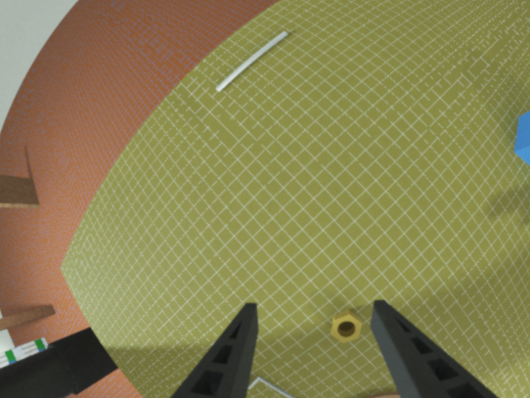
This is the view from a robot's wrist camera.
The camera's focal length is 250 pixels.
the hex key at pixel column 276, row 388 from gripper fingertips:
11.9 centimeters.
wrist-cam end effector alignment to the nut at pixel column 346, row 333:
2.8 centimeters right, then 4.8 centimeters down.
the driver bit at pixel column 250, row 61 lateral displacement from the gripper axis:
4.4 centimeters left.
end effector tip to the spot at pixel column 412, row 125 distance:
14.5 centimeters.
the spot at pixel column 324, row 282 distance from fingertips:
6.7 centimeters.
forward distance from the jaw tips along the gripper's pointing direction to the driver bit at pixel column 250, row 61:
10.1 centimeters.
